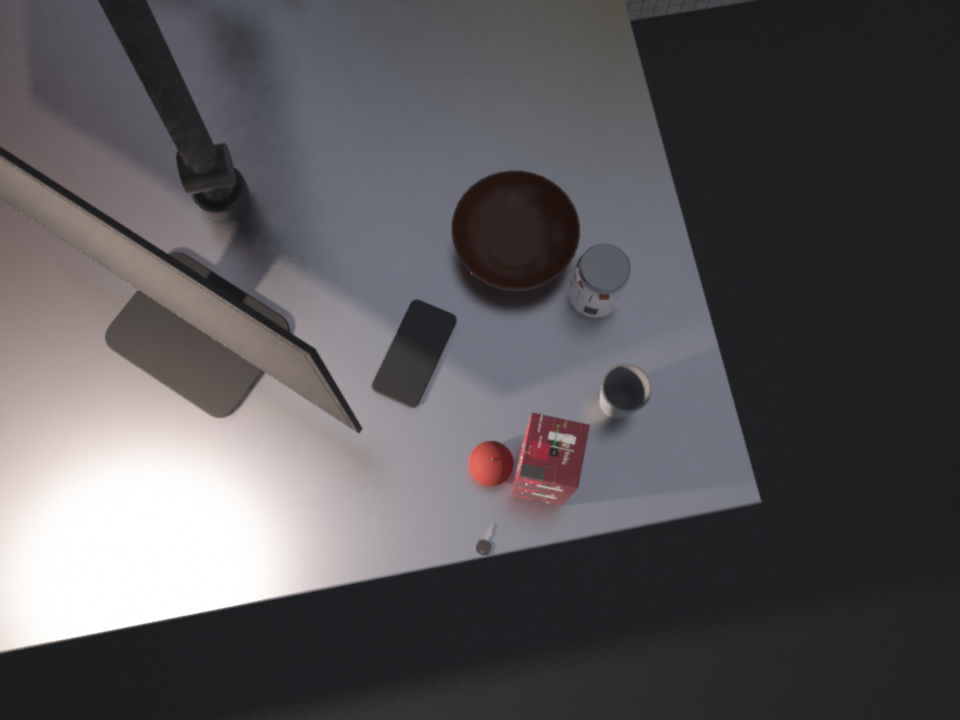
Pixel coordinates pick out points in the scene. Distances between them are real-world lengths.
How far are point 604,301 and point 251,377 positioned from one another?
19.54 inches

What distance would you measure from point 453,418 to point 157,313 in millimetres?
444

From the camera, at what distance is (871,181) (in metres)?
2.142

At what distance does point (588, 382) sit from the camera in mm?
1256

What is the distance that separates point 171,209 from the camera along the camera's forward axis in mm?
1317

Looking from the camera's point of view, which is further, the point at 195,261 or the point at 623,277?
the point at 195,261

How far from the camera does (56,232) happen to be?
1.136m

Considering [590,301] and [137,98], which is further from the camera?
[137,98]

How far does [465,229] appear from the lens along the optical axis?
1293mm

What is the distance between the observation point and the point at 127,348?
1250 mm

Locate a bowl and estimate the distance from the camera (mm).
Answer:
(515, 230), 1311 mm

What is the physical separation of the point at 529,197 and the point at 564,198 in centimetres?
5.7

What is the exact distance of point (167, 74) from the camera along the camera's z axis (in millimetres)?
1043

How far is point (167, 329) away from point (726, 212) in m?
1.367

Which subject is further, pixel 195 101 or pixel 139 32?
pixel 195 101

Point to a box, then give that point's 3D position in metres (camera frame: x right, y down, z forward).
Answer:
(550, 459), at (0.081, 0.115, 1.035)

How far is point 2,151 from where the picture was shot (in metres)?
0.822

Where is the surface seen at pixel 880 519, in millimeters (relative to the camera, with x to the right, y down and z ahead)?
(862, 343, 1929)

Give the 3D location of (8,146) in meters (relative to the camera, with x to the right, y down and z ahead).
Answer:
(-0.706, -0.319, 1.341)
